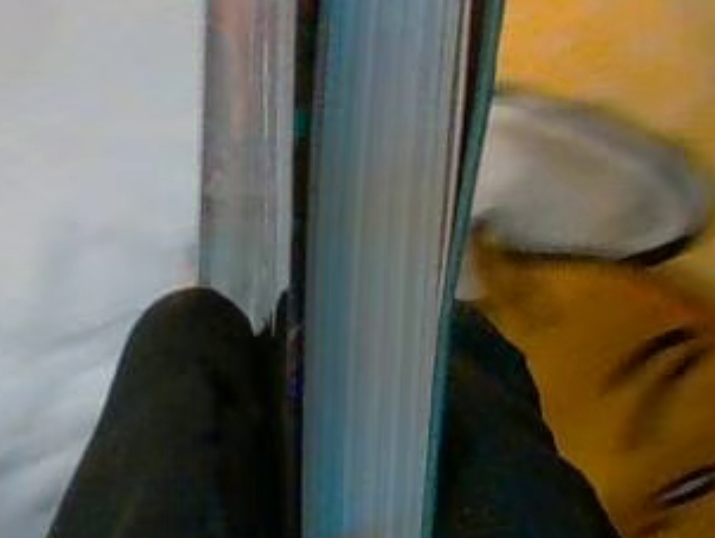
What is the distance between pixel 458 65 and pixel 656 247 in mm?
321

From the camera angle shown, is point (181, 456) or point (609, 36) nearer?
point (181, 456)

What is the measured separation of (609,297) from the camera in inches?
14.55

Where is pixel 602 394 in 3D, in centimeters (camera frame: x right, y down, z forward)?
(9.0, 4.7, 37.7)

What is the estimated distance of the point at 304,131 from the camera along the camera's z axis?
0.06 metres

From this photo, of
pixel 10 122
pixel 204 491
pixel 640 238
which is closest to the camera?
pixel 204 491

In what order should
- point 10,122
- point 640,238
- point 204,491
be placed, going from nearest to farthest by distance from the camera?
point 204,491 < point 640,238 < point 10,122

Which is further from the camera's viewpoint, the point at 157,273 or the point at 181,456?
the point at 157,273

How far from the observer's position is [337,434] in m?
0.06

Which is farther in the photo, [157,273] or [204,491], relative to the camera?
[157,273]

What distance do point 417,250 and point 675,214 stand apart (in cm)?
32.4

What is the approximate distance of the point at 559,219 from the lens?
36.7 centimetres

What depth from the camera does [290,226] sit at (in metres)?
0.06

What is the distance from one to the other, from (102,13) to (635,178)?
0.30m

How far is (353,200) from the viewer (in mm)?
62

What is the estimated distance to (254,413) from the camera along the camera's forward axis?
71 millimetres

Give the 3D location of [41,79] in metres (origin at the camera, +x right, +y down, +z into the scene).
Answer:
(-0.166, -0.099, 0.485)

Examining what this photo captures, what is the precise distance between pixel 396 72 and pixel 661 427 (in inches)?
13.55

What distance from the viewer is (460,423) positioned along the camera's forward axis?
2.82 inches

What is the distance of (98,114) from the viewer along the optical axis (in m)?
0.45

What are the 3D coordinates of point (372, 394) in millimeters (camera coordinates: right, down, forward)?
(1, 8, 63)

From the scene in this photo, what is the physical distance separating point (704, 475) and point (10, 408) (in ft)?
0.88
